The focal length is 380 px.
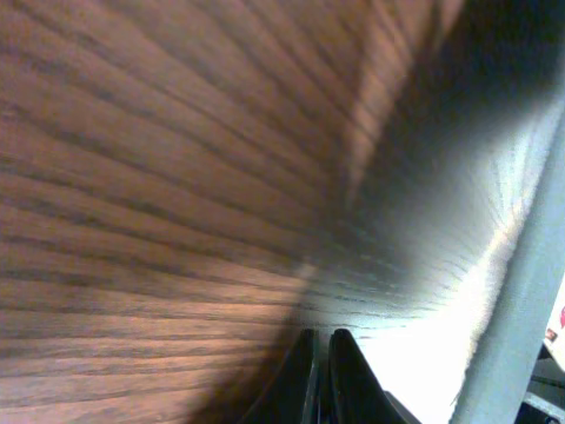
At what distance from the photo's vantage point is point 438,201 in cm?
16.0

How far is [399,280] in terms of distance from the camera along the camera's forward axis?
0.584 feet

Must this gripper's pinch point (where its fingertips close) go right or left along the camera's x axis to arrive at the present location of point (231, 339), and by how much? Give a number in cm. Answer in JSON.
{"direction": "left", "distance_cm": 2.4}

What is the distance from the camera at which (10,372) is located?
0.074 m

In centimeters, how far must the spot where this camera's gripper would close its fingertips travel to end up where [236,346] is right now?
3.4

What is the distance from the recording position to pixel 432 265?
19.8 cm

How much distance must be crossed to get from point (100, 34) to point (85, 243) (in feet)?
0.113

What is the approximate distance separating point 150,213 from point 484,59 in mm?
115

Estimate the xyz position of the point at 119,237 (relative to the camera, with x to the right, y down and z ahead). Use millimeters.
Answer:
(-30, 5, 73)

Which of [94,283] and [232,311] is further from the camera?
[232,311]

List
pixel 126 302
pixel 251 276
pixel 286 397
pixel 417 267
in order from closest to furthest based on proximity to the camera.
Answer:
pixel 286 397, pixel 126 302, pixel 251 276, pixel 417 267

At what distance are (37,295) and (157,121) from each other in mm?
36

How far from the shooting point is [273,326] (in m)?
0.128

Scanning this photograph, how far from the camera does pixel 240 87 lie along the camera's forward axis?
7.3 cm

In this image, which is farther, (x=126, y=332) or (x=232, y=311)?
(x=232, y=311)

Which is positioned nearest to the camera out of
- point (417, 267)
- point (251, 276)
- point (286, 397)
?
point (286, 397)

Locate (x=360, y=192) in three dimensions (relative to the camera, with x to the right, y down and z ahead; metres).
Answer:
(0.025, -0.006, 0.118)

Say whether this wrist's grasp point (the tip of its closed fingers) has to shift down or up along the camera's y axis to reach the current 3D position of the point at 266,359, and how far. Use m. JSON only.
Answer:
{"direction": "down", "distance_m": 0.019}

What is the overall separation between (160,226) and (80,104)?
0.091 feet

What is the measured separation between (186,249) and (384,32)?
0.221 ft

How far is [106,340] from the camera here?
8.5 cm

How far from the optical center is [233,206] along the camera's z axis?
87 mm

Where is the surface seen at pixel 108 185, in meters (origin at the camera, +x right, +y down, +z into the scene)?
(-0.029, -0.004, 0.067)

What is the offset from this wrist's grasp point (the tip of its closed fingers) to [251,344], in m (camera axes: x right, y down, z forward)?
(-0.019, 0.009, 0.029)

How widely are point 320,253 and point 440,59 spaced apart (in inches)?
2.69

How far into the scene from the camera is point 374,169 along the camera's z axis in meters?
0.116
